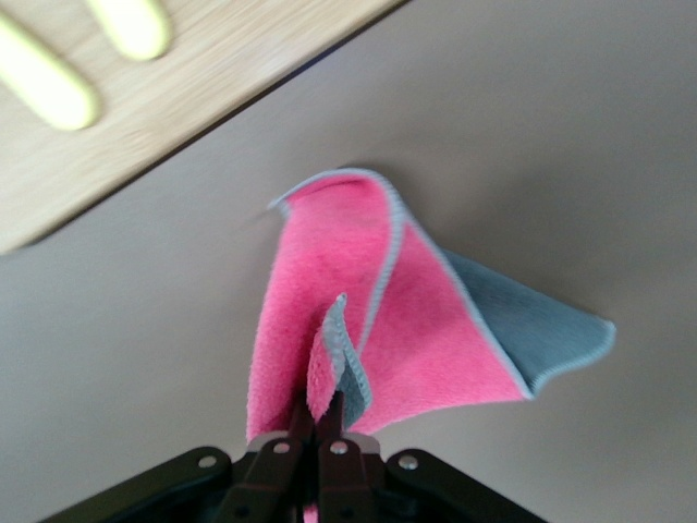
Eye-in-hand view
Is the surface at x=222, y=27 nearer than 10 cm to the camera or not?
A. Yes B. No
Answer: B.
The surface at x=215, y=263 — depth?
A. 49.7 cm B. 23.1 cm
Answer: B.
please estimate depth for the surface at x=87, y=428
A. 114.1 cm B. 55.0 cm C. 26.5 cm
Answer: C.
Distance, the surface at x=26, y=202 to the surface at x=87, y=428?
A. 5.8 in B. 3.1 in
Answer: A.
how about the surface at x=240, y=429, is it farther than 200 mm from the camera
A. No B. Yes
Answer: B.
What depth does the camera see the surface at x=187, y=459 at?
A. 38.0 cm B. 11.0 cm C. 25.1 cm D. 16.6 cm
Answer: B.
